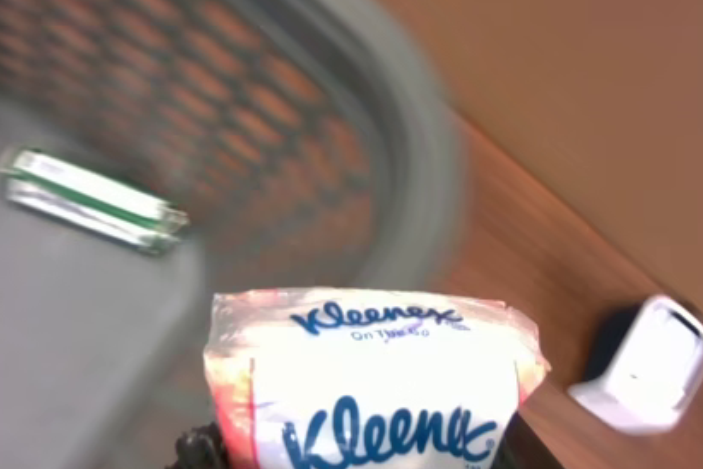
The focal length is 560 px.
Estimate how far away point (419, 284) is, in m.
0.195
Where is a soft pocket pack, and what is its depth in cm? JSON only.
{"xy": [365, 411], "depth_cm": 7.1}
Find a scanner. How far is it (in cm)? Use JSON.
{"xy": [647, 365], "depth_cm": 53.6}
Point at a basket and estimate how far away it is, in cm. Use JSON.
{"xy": [404, 173], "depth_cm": 21.1}
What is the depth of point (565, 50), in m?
0.490
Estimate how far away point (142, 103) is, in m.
0.305
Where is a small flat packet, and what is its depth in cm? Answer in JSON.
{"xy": [93, 201], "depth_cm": 34.8}
